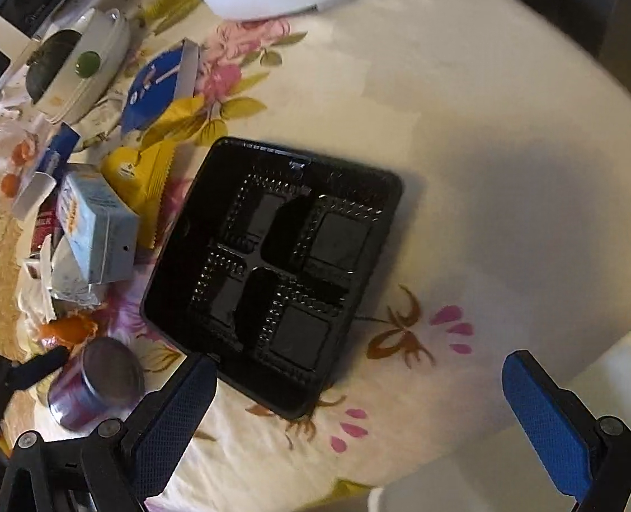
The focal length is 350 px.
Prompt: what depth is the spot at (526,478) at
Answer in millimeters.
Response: 164

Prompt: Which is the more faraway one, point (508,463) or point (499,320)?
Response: point (508,463)

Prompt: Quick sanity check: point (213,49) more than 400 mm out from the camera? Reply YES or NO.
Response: NO

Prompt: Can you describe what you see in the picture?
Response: An empty black plastic tray lies on a pale floral tablecloth, with a cluttered group of packages, a can-like container and other items on the left, and parts of a gripper with blue pads at the bottom.

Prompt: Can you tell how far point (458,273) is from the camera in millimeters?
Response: 152

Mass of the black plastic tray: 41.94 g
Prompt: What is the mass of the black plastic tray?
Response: 41.94 g

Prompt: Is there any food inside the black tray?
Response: No, it's empty.

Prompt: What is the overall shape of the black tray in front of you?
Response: It is rectangular with rounded corners.

